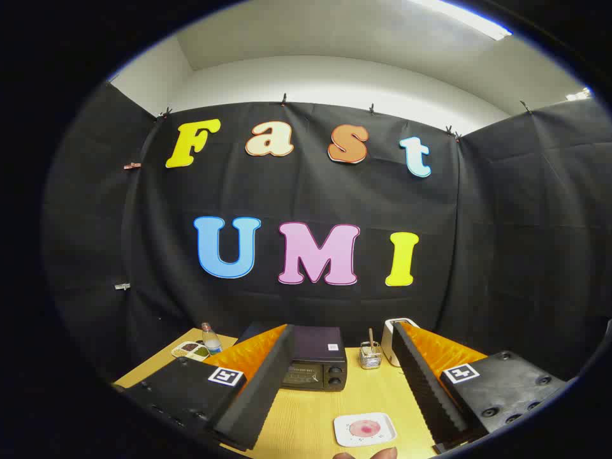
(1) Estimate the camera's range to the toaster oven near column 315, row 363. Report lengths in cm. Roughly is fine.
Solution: about 43 centimeters
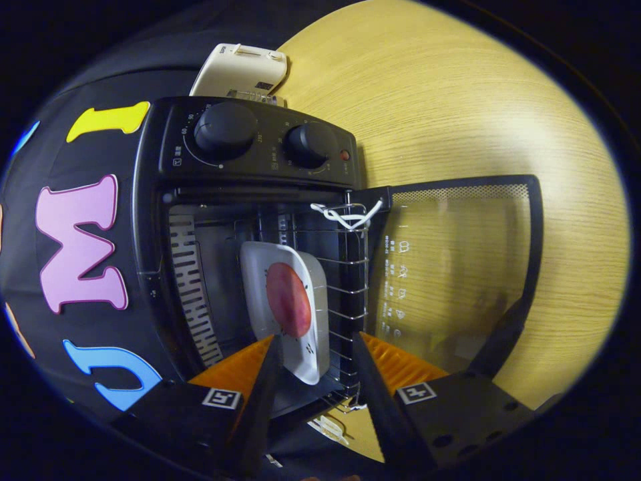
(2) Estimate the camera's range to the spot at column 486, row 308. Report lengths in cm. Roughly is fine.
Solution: about 13 centimeters
